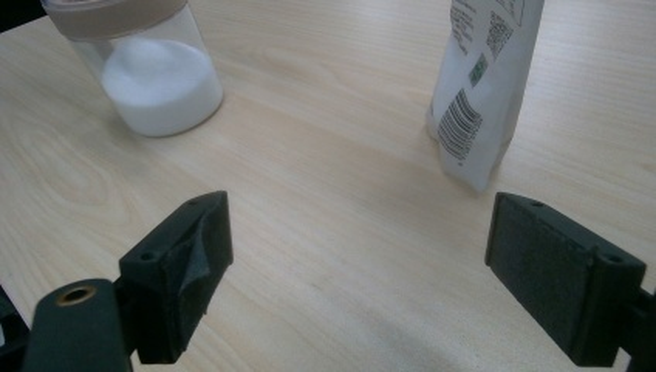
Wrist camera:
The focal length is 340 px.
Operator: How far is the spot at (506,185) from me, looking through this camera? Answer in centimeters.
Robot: Approximately 18.0 cm
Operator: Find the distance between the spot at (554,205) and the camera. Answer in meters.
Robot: Approximately 0.167 m
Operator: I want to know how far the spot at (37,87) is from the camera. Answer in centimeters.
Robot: Approximately 33.0 cm
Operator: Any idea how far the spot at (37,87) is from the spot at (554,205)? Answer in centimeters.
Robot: Approximately 44.5 cm
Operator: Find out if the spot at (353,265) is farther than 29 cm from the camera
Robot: Nope
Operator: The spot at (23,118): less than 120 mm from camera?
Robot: Nope
